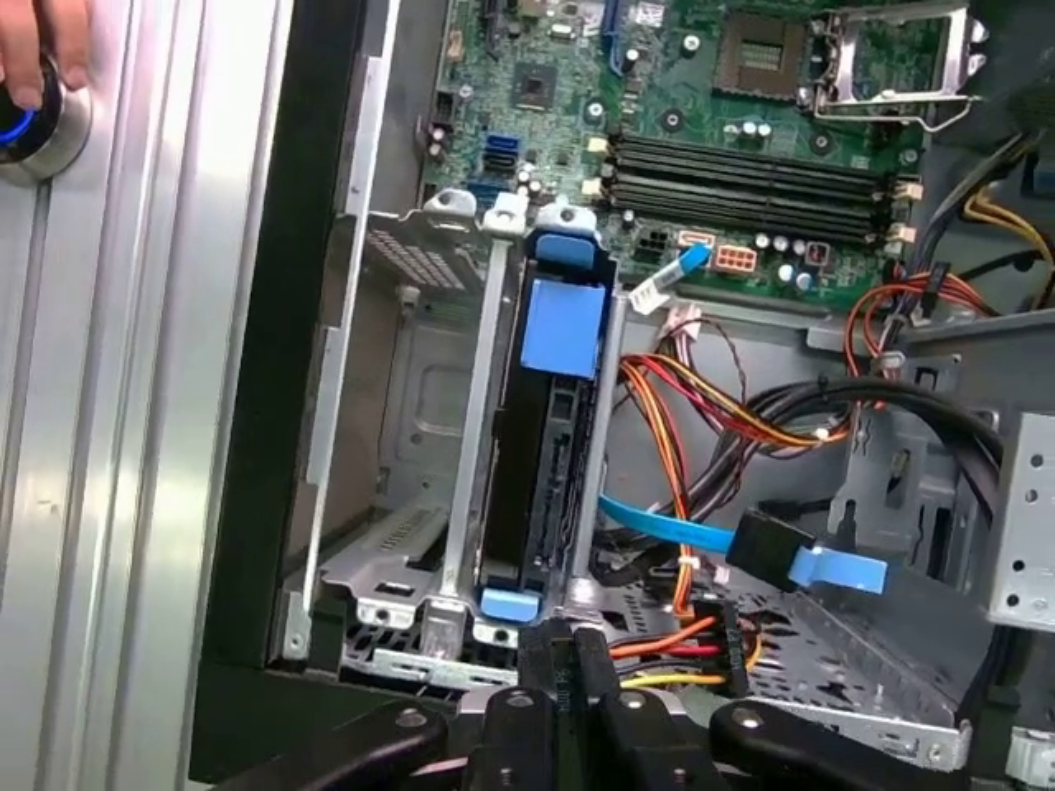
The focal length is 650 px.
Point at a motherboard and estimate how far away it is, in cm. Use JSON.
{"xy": [656, 114], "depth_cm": 33.0}
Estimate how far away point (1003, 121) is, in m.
0.304
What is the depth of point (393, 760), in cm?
9.4
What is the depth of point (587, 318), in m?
0.192
